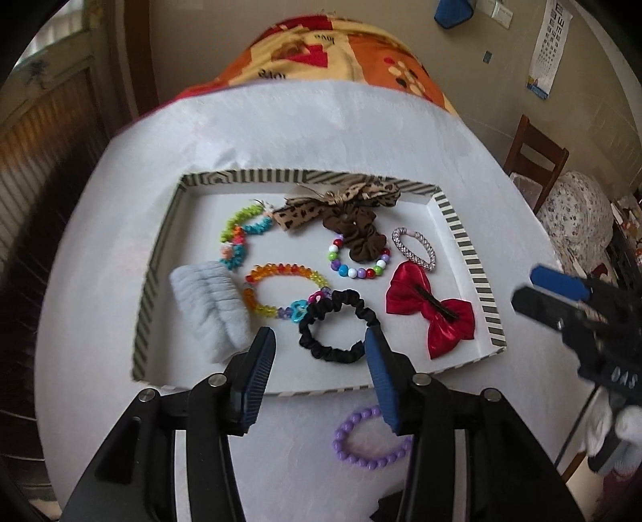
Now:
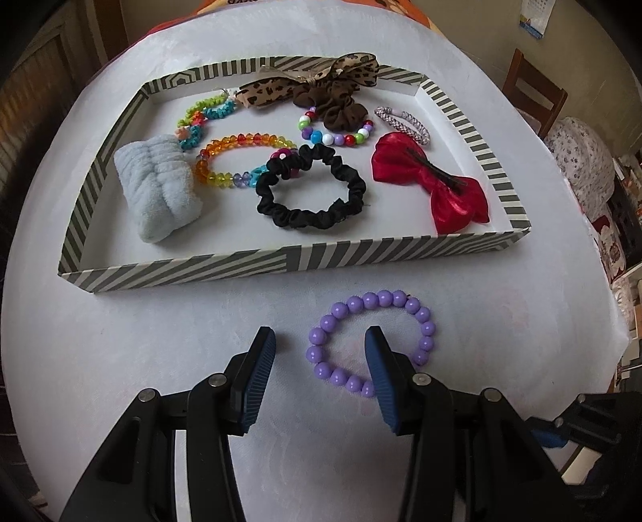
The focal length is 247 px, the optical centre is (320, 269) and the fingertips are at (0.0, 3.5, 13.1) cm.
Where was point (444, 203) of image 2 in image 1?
[439, 333]
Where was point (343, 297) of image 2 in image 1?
[359, 408]
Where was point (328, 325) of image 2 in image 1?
[347, 427]
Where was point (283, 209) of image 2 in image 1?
[319, 346]
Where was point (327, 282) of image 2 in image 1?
[347, 398]
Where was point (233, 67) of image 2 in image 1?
[268, 175]
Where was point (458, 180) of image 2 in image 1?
[453, 311]
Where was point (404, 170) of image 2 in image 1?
[411, 304]
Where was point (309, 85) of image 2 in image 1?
[338, 207]
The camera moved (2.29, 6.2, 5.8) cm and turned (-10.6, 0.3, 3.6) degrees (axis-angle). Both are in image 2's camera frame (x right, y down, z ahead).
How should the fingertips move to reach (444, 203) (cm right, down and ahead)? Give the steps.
In image 1: (439, 333)
Lens distortion: too large to triangulate
Depth ≈ 15.7 cm
Right of the camera ≈ 8.9 cm
Down from the camera ≈ -4.7 cm
From the fingertips = (right, down, depth) - fingertips = (8.9, -4.7, 15.7) - (0.0, 3.5, 13.1) = (8.9, -8.2, 2.6) cm
Would closing now pinch that exact spot? no
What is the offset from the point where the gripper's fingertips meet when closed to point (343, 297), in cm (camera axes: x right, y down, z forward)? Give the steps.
In image 1: (359, 408)
Lens distortion: too large to triangulate
Depth ≈ 14.1 cm
Right of the camera = (x - centre x) · depth / focal length = (343 - 320) · 14.1 / 247 = 1.3 cm
Down from the camera = (y - centre y) · depth / focal length = (297 - 269) · 14.1 / 247 = 1.6 cm
From the fingertips = (right, down, depth) - fingertips = (1.3, 1.6, 14.1) - (0.0, 3.5, 13.1) = (1.3, -1.9, 1.0) cm
Would closing now pinch that exact spot? maybe
